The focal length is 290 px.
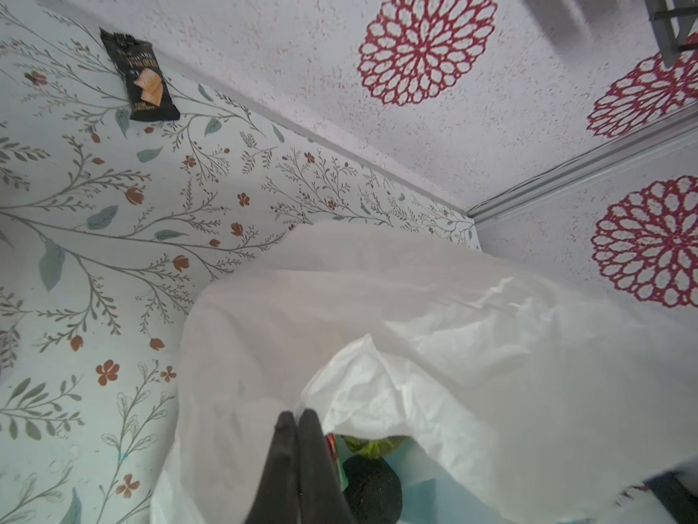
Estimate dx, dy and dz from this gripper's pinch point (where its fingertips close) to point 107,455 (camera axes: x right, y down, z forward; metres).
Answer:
(-0.159, 0.082, 0.093)

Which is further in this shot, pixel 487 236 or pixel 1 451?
pixel 487 236

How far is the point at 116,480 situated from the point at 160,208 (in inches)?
8.21

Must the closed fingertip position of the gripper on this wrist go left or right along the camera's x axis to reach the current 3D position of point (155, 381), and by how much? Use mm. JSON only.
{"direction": "left", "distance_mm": 144}

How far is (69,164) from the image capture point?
224 millimetres

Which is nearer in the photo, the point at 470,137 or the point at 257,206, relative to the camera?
the point at 257,206

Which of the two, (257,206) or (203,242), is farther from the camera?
(257,206)

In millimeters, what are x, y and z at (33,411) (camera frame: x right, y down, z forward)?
(-213, 95, 167)

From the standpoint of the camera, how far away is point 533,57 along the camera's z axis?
17.60 inches

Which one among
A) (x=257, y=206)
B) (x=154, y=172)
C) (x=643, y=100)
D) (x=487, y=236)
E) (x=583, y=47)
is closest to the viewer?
(x=154, y=172)

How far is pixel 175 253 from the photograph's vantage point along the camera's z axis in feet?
0.832

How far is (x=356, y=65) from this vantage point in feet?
1.357

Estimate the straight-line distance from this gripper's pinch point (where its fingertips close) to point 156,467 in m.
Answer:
0.198

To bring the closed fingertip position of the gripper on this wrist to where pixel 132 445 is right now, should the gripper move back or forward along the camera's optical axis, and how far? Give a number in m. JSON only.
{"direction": "forward", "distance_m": 0.104}

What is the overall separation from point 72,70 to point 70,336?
0.801ft

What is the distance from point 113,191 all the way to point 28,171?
0.198ft

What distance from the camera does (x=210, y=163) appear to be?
308 mm

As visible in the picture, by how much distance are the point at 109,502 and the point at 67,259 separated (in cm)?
17.2

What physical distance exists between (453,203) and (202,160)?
2.018ft

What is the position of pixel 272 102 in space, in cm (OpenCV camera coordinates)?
(-11.6, -22.1, 41.9)

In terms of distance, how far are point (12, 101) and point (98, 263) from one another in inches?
6.10

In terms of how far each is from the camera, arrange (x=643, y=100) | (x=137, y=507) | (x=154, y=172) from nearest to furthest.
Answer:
(x=137, y=507)
(x=154, y=172)
(x=643, y=100)

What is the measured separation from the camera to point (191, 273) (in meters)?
0.258

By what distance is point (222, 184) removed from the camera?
310 millimetres

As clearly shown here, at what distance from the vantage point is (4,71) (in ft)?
0.691

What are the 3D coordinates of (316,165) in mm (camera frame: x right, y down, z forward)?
(-50, -130, 415)

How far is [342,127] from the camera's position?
1.649ft
